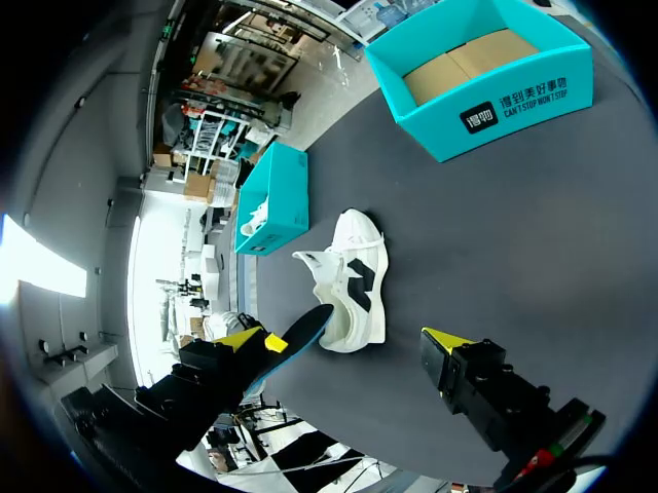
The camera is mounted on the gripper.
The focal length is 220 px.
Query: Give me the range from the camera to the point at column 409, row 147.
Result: About 15.7 in.
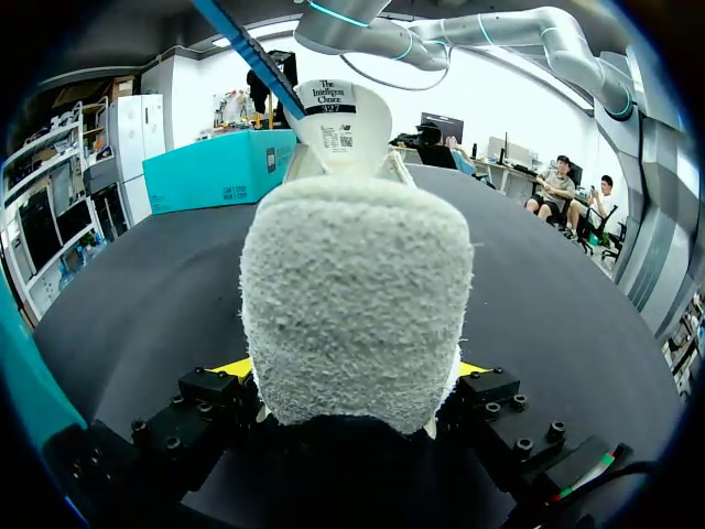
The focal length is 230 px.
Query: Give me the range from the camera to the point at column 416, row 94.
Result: About 90.8 in.
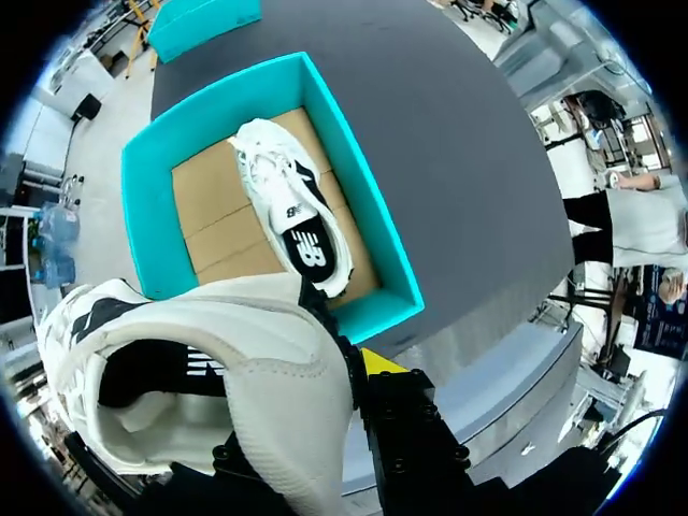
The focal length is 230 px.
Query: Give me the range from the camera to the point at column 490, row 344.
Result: About 16.1 in.
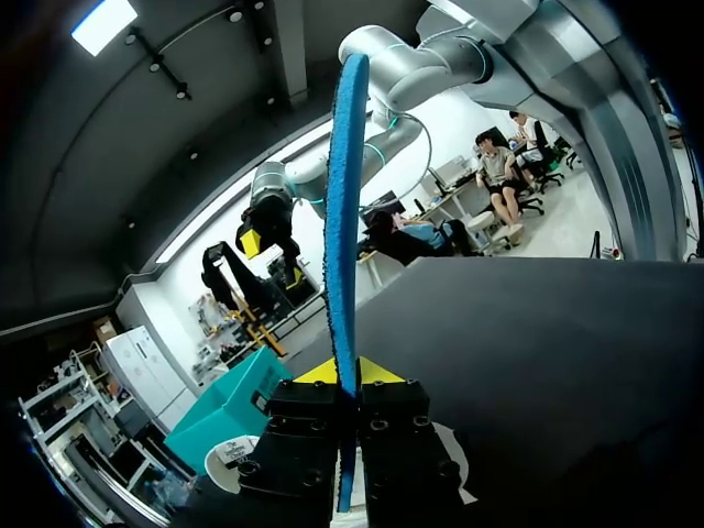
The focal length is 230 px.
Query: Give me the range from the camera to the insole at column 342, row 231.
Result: About 2.6 in.
